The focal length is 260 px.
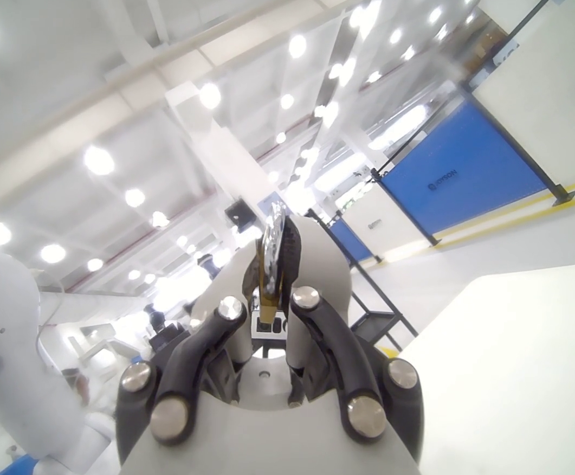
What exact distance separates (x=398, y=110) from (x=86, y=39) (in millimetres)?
7120

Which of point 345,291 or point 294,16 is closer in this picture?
point 345,291

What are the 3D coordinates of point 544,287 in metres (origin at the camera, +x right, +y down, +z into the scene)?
(0.455, 0.088, 0.449)

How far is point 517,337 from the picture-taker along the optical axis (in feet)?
1.325

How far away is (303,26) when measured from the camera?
156.59 inches

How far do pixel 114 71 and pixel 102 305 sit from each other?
518.6 centimetres

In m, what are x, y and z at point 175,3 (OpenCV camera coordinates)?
(-1.432, -3.012, 3.144)

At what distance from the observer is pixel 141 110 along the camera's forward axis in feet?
10.823

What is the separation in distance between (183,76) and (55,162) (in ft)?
6.540

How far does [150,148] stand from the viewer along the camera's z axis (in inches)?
166.50

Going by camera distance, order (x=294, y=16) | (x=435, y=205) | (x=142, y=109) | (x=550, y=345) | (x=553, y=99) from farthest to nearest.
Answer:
(x=294, y=16), (x=142, y=109), (x=435, y=205), (x=553, y=99), (x=550, y=345)

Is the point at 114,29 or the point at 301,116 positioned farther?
the point at 301,116

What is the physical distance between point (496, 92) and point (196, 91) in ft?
10.706

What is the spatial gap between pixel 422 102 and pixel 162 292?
8.724 meters

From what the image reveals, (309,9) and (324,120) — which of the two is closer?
(309,9)

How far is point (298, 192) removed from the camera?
7.448 m

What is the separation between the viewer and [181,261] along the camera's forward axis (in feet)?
23.314

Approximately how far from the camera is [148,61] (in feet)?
10.992

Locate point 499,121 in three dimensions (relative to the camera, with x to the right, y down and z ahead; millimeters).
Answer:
(1579, -866, 1909)

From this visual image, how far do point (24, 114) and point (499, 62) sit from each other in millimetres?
4838

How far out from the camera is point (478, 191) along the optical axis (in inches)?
92.37

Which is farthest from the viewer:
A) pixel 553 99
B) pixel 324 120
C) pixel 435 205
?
pixel 324 120

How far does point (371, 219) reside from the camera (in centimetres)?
360.8
